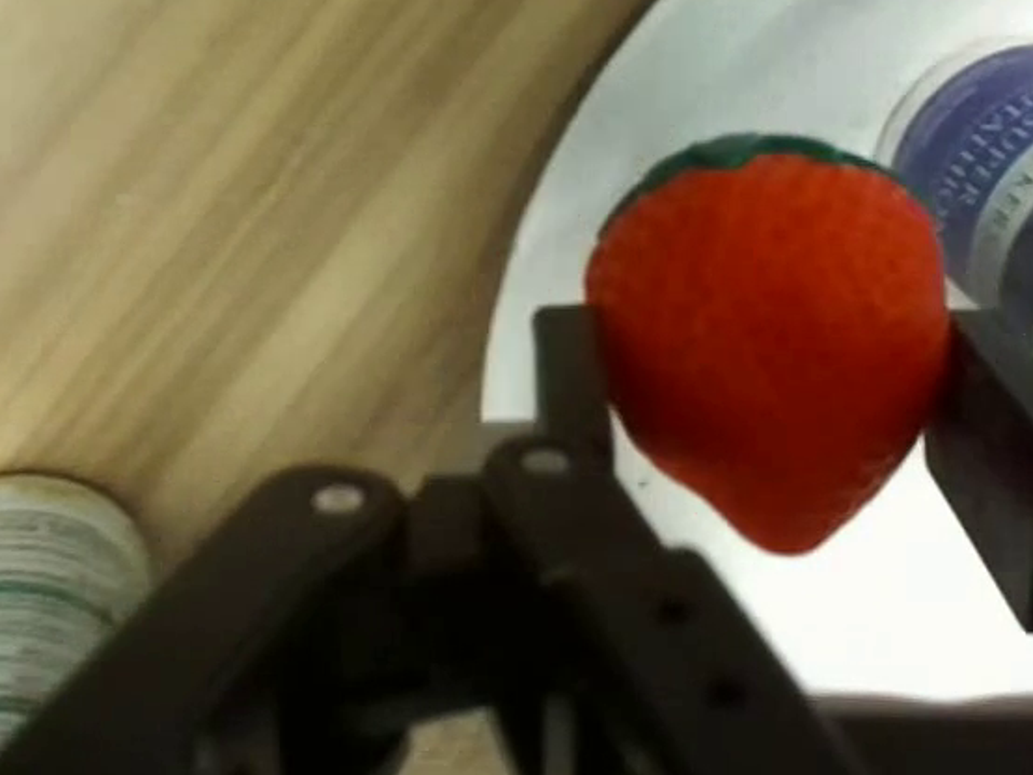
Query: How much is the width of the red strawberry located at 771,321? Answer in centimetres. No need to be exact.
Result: It's about 4 centimeters across.
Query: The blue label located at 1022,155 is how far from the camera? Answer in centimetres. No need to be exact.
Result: About 20 centimeters.
